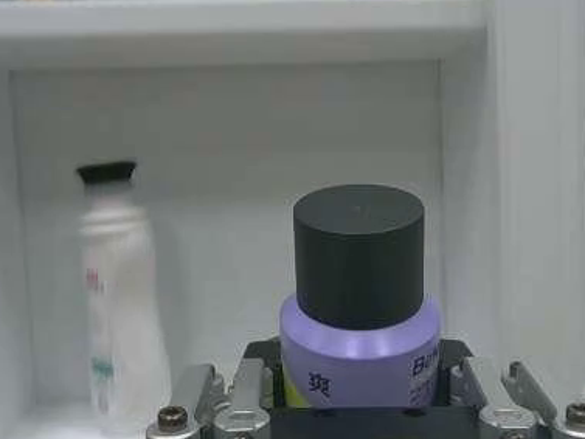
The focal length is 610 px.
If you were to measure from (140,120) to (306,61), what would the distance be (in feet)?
0.355

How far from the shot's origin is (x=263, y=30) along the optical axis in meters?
0.286

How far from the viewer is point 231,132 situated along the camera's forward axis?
38.2 cm

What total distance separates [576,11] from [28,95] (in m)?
0.306

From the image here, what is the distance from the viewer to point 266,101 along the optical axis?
15.02 inches

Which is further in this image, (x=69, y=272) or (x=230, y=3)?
(x=69, y=272)

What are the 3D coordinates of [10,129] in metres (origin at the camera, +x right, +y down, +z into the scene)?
(-0.166, -0.053, 0.364)

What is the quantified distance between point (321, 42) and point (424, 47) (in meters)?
0.063

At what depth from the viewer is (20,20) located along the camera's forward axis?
27.9cm

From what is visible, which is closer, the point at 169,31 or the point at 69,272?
the point at 169,31

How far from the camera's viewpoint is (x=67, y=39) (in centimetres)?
28.6

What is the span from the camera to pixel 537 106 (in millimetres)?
278

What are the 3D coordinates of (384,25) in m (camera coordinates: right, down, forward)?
(0.044, -0.093, 0.289)

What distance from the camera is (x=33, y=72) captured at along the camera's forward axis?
14.57 inches

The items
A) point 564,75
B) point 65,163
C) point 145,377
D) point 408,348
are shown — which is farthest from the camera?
point 65,163

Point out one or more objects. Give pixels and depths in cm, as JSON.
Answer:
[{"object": "white bottle", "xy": [121, 301], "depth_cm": 32.2}, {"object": "purple bottle", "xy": [360, 301], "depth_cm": 15.8}]

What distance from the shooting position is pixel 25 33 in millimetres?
281

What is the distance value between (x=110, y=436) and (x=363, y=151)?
0.221m
